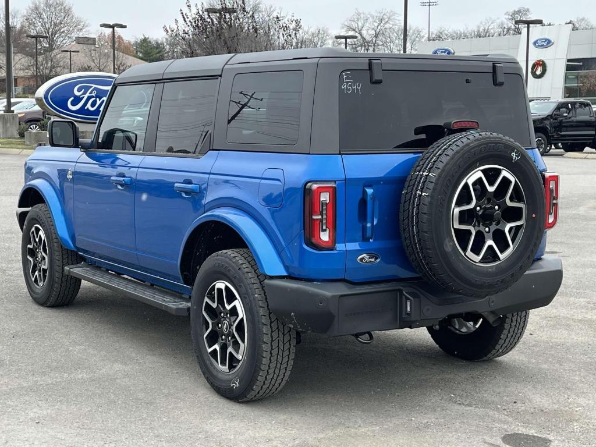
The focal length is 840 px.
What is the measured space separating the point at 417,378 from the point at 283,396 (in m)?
0.90

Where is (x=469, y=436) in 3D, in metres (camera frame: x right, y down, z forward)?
(0.86, 1.07, 4.19)

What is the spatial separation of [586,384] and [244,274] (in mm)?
2244

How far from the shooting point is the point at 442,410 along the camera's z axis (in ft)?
15.1

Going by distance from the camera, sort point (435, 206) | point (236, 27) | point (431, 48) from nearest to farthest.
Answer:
point (435, 206), point (236, 27), point (431, 48)

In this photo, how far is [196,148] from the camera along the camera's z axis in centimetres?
520

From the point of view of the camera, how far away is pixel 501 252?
4.37m

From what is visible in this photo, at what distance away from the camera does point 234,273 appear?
4.54 metres

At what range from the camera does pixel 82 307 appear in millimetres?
7000

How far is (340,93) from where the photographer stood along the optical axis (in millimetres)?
4395

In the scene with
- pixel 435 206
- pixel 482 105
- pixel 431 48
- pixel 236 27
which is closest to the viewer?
pixel 435 206

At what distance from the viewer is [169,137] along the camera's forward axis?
5484 millimetres

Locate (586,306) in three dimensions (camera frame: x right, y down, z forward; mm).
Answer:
(2436, 701, 7070)

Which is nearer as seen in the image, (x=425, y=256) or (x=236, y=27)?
(x=425, y=256)

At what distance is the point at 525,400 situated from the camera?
15.7 feet

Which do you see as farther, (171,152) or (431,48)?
(431,48)

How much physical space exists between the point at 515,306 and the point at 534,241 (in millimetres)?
503

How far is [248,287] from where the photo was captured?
445cm

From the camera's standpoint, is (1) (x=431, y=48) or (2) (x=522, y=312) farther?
(1) (x=431, y=48)

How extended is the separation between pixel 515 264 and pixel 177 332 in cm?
281

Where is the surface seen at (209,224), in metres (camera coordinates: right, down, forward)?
(-0.53, 0.01, 4.95)

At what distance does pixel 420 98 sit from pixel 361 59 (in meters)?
0.42

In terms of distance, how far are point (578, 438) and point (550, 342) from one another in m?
1.88
